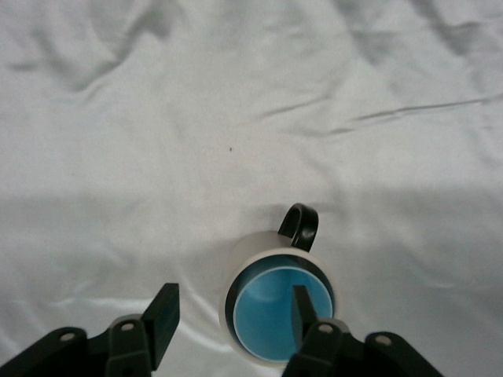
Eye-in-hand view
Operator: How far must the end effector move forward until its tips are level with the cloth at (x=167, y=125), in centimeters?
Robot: 14 cm
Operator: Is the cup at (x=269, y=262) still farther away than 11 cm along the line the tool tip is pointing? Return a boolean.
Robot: False
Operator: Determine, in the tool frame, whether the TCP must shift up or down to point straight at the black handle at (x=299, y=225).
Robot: Up
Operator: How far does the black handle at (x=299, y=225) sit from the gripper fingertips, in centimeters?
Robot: 10 cm
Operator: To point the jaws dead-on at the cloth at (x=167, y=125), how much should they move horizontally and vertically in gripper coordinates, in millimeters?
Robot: Left: 74 mm and up: 115 mm
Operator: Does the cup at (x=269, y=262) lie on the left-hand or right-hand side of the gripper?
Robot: Right
